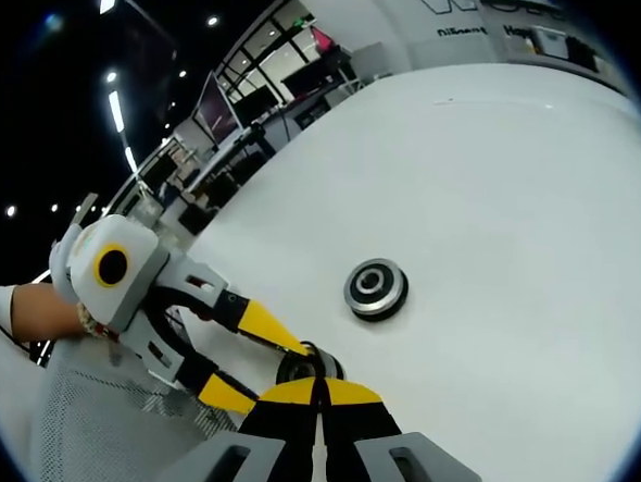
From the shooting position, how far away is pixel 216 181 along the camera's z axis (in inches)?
131.75

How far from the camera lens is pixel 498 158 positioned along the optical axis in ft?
0.61

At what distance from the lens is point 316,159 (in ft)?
1.42

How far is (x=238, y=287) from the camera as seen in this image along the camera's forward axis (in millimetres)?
273

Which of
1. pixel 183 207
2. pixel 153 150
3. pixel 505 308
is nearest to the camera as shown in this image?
pixel 505 308

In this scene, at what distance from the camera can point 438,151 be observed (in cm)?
24.9

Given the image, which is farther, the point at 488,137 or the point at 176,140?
the point at 176,140

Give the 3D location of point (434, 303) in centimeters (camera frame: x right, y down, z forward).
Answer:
(7.6, 4.0, 13.5)

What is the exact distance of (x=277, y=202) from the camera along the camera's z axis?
385mm

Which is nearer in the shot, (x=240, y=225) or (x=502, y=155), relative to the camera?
(x=502, y=155)

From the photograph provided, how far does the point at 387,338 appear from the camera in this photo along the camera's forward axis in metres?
0.14

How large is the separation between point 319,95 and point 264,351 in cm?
234.0

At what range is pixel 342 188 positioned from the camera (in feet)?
0.98

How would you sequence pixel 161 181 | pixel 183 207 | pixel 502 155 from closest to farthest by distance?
pixel 502 155 < pixel 161 181 < pixel 183 207

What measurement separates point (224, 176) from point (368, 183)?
3563mm

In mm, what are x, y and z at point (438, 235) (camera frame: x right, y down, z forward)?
(96, -6, 170)

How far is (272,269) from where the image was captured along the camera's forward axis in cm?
25.8

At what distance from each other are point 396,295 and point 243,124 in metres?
0.67

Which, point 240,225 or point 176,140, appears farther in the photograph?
point 176,140

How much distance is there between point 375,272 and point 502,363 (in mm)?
104

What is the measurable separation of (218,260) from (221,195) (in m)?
3.48

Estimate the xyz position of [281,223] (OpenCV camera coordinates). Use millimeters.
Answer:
(-54, -25, 321)

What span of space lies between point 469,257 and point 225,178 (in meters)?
3.71
